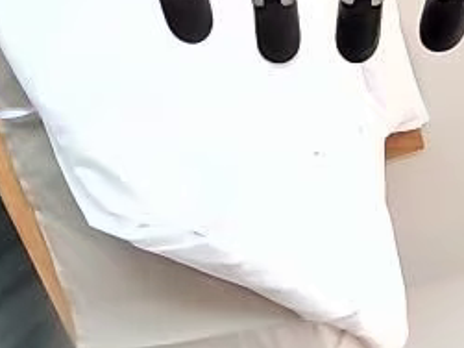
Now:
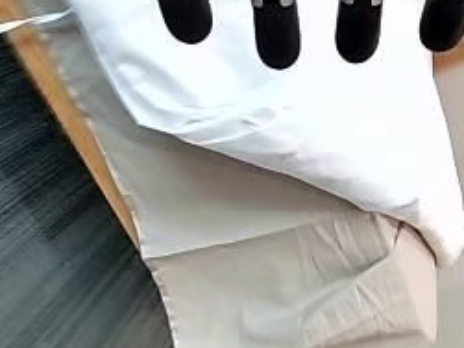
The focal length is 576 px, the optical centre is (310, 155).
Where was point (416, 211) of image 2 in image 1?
[357, 322]
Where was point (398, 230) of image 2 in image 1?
[339, 338]
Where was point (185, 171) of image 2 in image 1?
[132, 269]
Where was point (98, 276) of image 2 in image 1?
out of view
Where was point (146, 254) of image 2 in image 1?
out of view
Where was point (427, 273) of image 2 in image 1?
out of view
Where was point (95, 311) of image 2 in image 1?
out of view
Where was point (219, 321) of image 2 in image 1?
out of view
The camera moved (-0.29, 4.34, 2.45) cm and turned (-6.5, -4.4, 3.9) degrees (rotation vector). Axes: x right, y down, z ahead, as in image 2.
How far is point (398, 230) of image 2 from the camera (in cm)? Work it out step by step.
In image 1: (339, 338)
Lens distortion: small
Without the rotation = (339, 338) rotated by (6.5, 4.4, -3.9) degrees = (392, 266)
Disparity in y = 266 - 230 = 36 px
Pixels from centre = 266 - 155 = 111 px
Depth = (focal length · move down - pixels from centre · move ahead) / disparity = (576 · 4.34 - 111 · 2.45) / 36 = (2499.84 - 271.95) / 36 = 2227.89 / 36 = 61.9 cm
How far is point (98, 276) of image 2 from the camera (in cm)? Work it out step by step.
In image 1: out of view, so can't triangulate
Depth ≈ 95.8 cm
